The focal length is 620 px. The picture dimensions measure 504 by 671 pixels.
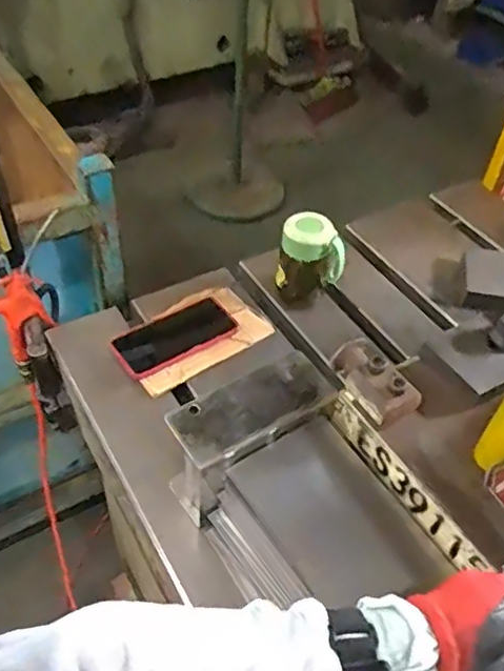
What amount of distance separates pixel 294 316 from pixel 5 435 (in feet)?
2.56

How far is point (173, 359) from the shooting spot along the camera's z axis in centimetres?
81.3

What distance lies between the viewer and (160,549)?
72.5 cm

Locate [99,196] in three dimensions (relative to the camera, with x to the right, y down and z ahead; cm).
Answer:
(-25.2, -22.7, 103.3)

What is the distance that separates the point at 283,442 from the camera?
2.045 feet

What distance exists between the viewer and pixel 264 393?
2.048 feet

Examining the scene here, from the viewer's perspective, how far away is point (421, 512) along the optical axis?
1.919 ft

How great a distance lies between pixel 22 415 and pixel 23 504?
14.43 inches

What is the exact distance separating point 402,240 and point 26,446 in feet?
3.08

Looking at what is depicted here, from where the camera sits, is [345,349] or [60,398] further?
[60,398]

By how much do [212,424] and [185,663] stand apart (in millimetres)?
297

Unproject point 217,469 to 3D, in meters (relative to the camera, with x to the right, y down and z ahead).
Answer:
(-0.033, 0.128, 0.583)

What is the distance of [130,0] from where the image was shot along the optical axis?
2.50 meters

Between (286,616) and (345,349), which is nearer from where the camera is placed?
(286,616)

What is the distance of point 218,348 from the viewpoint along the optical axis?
835mm

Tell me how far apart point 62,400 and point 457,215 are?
2.421ft

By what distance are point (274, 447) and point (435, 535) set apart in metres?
0.17

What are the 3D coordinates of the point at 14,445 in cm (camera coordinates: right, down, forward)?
(-54.1, 25.1, 137.8)

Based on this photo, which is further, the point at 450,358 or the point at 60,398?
the point at 60,398

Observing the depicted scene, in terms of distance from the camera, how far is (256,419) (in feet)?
2.00

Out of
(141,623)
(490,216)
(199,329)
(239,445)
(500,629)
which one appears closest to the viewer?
(141,623)

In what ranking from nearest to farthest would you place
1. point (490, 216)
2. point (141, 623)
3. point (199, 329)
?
1. point (141, 623)
2. point (199, 329)
3. point (490, 216)

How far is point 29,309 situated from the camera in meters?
0.85
